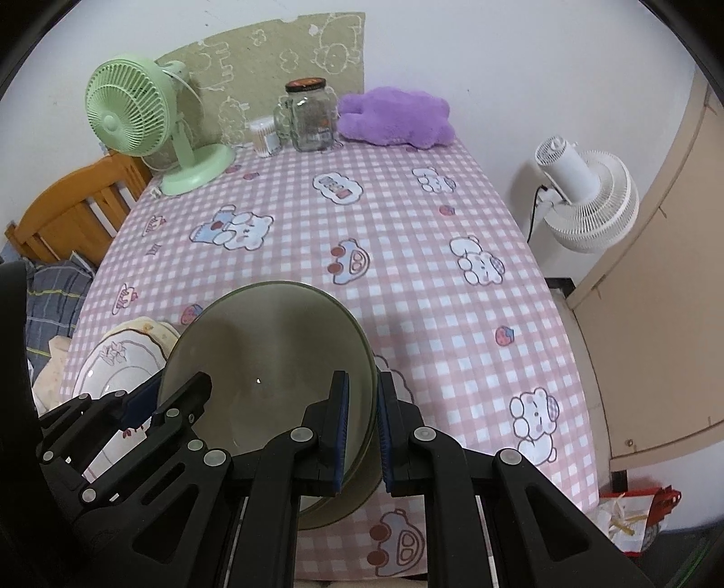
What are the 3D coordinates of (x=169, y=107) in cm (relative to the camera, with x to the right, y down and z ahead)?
(-28.1, -30.0, 25.6)

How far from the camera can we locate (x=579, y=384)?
0.764ft

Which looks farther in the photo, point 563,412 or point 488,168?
point 488,168

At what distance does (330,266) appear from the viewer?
315mm

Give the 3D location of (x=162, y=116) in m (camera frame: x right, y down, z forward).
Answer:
(-0.294, -0.290, 0.259)

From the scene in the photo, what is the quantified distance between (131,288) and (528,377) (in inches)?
20.53

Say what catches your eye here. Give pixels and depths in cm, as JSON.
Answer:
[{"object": "white fan", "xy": [583, 200], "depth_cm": 43.8}]

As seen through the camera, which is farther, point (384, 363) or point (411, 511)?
point (384, 363)

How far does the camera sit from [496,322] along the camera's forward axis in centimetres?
27.5

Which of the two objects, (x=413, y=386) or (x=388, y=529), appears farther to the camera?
(x=413, y=386)

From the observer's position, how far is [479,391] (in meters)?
0.239

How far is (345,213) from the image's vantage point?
0.363 m

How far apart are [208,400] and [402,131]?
0.511m

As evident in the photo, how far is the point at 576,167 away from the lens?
0.389 metres

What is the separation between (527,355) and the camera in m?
0.254

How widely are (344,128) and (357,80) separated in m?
0.125

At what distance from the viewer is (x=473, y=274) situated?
0.307 metres

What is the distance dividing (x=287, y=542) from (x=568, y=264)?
138.7 centimetres
